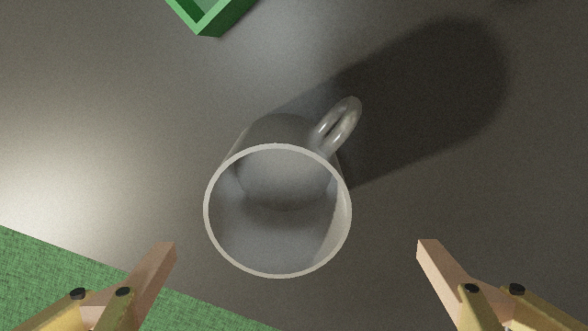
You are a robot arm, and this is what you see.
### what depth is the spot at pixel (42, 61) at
27.9 centimeters

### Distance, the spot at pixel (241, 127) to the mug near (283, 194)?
6.7 centimeters

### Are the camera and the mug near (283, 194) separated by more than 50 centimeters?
no

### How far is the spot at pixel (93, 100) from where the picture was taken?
28.8 centimeters

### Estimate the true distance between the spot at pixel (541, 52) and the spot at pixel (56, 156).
39.6 centimeters

